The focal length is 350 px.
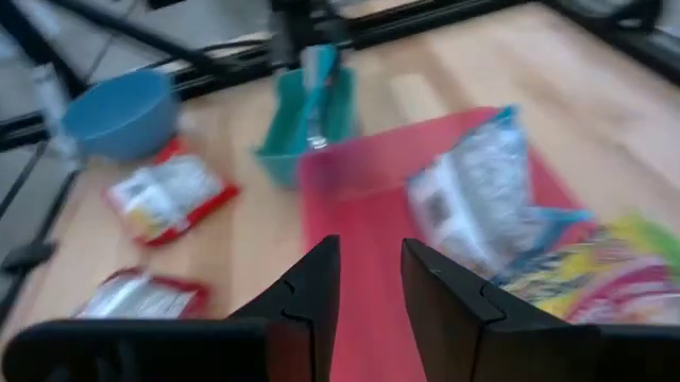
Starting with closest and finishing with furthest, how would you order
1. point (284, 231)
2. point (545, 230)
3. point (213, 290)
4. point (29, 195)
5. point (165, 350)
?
point (165, 350) < point (545, 230) < point (213, 290) < point (284, 231) < point (29, 195)

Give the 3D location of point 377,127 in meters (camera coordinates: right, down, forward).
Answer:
(0.046, -0.079, 0.420)

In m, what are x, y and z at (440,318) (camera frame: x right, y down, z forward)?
(0.021, 0.027, 0.073)

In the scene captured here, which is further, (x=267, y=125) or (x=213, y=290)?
(x=267, y=125)

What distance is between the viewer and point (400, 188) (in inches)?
13.81

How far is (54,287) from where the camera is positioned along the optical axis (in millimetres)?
358

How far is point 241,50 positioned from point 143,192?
336 mm

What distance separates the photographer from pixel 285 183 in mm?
372

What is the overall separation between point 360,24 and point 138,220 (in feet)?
1.471

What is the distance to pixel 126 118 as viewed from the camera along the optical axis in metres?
0.517

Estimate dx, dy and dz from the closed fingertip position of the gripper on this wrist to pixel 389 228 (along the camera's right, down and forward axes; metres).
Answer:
(0.036, 0.015, 0.213)

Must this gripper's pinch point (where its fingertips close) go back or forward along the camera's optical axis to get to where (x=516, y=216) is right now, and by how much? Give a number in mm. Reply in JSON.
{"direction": "forward", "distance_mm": 115}

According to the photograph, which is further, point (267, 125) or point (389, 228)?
point (267, 125)

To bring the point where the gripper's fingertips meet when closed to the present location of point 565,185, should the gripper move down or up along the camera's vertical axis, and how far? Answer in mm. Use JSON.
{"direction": "up", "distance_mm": 25}

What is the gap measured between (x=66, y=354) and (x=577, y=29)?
61.1 cm

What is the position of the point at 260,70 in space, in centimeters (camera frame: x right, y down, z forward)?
(-12.5, -19.5, 55.1)

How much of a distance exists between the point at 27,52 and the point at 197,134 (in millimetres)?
260

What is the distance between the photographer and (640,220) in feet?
0.594

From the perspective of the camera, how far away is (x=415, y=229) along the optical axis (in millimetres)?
316

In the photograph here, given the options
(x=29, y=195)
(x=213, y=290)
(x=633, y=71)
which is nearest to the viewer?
(x=213, y=290)

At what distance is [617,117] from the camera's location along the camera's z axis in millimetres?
356

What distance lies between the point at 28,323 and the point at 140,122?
23.7 centimetres

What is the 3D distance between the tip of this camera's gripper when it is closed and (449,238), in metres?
0.164

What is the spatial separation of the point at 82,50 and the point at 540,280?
2.205ft

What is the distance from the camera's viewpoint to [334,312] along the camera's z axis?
8.5 centimetres

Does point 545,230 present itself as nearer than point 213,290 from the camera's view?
Yes

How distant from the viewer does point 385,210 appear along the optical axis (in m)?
0.337
